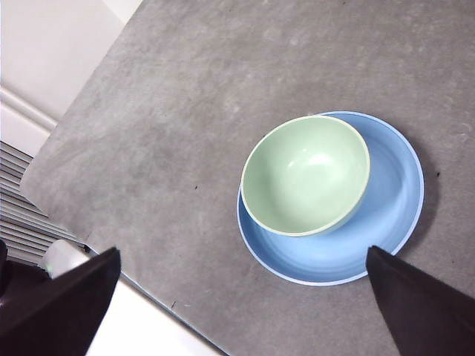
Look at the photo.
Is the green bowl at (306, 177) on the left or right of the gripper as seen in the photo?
Right

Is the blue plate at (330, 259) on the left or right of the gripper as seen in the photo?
Right

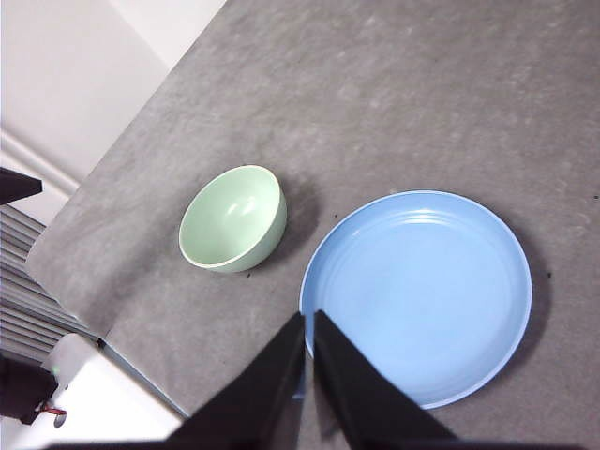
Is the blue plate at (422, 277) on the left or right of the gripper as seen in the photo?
Right

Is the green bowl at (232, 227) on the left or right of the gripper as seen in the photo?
Left

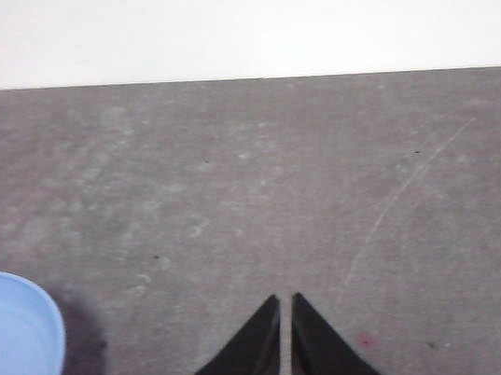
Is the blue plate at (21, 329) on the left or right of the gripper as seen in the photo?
Left

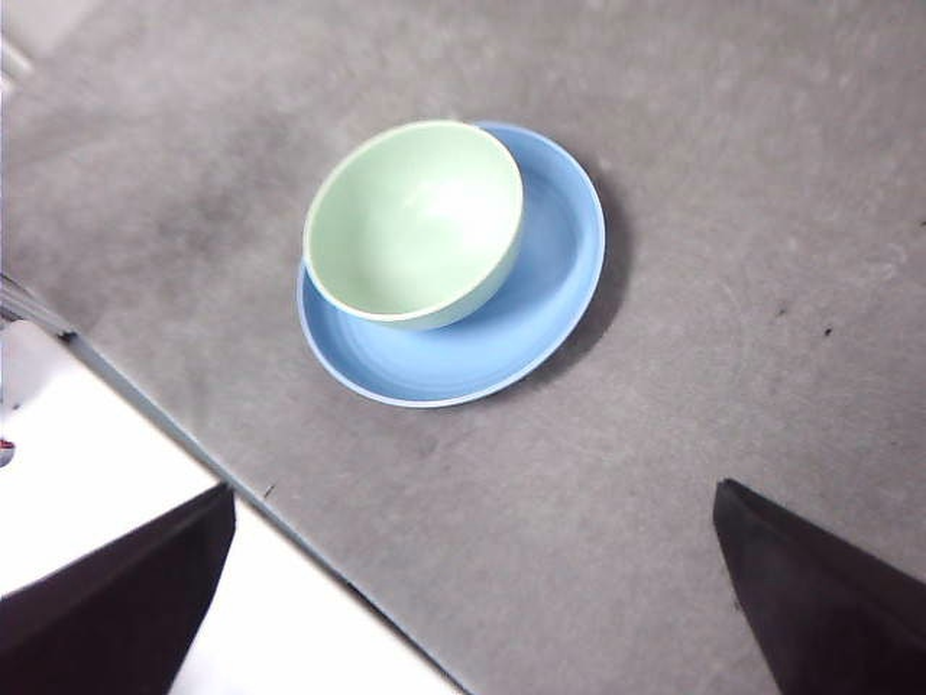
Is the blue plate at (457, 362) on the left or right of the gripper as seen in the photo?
Left

